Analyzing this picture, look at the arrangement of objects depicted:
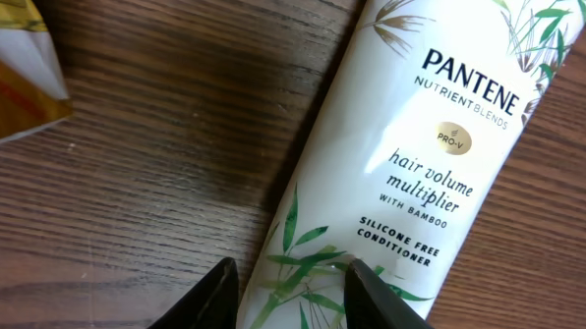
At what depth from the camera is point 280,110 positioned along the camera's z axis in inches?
4.41

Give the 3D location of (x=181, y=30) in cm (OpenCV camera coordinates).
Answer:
(-3.6, -4.3, 10.2)

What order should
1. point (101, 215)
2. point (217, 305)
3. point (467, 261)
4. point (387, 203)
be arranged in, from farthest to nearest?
point (467, 261), point (101, 215), point (387, 203), point (217, 305)

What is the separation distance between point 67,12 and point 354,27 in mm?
91

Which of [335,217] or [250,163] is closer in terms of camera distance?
[335,217]

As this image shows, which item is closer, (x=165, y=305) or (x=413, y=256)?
(x=413, y=256)

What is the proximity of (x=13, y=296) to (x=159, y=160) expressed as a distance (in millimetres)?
79

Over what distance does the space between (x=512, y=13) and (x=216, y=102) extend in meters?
0.093

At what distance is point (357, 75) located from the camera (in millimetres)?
97

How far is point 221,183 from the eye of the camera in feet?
0.384

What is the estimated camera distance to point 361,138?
0.094m

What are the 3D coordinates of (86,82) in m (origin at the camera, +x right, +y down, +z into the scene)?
(-0.068, -0.027, 0.103)

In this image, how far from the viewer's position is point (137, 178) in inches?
4.46

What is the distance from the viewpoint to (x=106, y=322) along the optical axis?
0.128 m

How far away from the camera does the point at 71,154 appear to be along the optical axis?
108 mm

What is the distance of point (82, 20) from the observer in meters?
0.097

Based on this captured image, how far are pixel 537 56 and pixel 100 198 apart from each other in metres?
0.149

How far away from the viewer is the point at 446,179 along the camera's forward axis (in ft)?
0.309

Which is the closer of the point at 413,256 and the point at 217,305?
the point at 217,305

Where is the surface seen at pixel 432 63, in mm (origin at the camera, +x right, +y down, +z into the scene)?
(40, -29, 90)

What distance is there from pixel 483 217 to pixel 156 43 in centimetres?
14.2

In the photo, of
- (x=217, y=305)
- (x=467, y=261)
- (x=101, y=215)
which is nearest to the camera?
(x=217, y=305)

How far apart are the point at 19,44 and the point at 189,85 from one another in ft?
0.148
